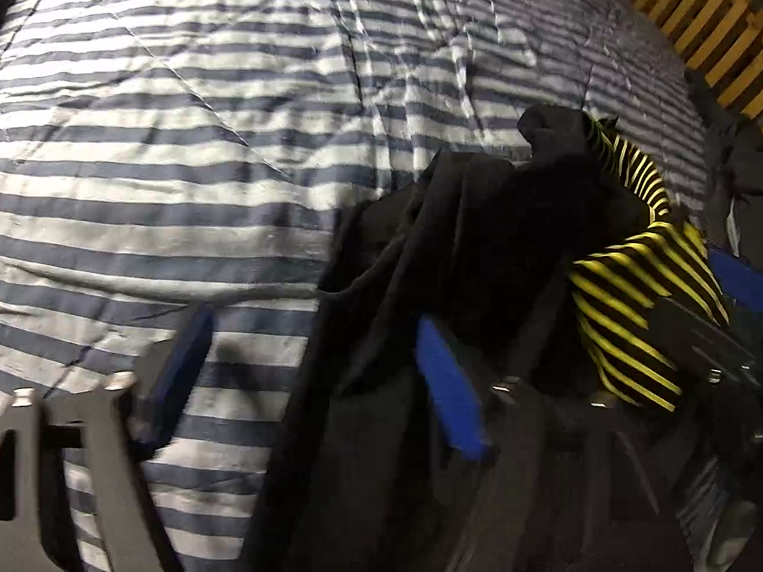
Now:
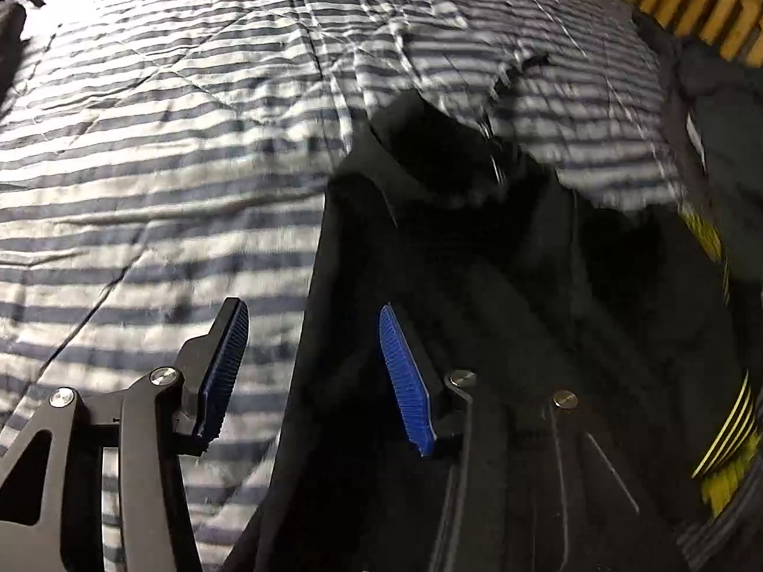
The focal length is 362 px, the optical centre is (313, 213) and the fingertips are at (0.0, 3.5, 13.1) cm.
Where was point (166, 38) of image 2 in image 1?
[169, 19]
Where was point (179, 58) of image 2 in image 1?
[180, 49]
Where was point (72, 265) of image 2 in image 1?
[25, 326]
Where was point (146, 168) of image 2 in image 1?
[117, 215]
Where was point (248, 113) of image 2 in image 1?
[259, 152]
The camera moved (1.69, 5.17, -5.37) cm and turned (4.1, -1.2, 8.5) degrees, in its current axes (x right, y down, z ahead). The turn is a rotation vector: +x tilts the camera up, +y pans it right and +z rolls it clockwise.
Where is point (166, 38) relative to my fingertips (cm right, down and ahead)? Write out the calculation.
Same point in image 1: (169, 19)
Lens distortion: too large to triangulate
Depth by eye: about 27.3 cm
Right of the camera: about -13.0 cm
Down from the camera: about -15.5 cm
From the fingertips = (right, down, depth) - fingertips = (-13.0, -15.5, 27.3) - (0.0, 3.5, 13.1) = (-13.0, -19.0, 14.2) cm
Between the fingers? no
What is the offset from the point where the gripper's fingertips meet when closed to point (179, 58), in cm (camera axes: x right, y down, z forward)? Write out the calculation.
Same point in image 1: (180, 49)
Lens distortion: too large to triangulate
Depth by eye: about 25.7 cm
Right of the camera: about -10.8 cm
Down from the camera: about -12.5 cm
From the fingertips = (right, down, depth) - fingertips = (-10.8, -12.5, 25.7) - (0.0, 3.5, 13.1) = (-10.8, -16.0, 12.6) cm
Between the fingers? no
